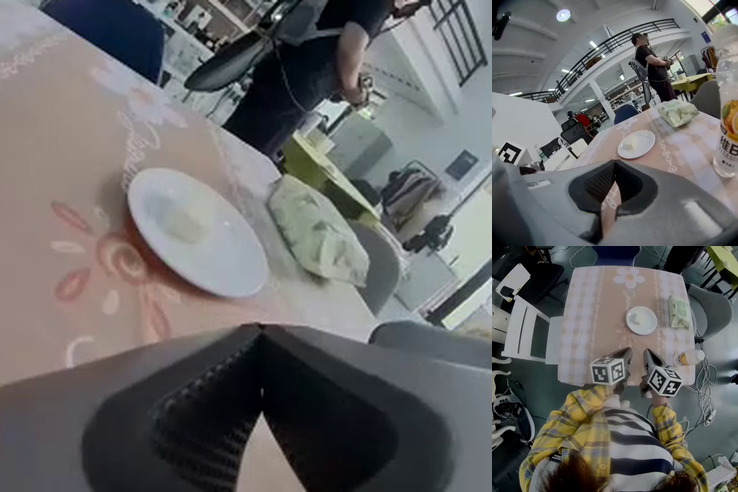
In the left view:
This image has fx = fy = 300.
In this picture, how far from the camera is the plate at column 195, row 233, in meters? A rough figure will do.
0.28 m.

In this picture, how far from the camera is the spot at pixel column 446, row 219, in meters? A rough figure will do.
3.57 m.

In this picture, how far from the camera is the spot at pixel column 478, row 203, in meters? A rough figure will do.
3.65 m.

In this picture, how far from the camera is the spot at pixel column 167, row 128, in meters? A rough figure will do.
0.40 m.

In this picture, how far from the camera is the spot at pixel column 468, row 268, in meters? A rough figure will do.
3.68 m.

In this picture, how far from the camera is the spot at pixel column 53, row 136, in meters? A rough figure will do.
0.22 m.

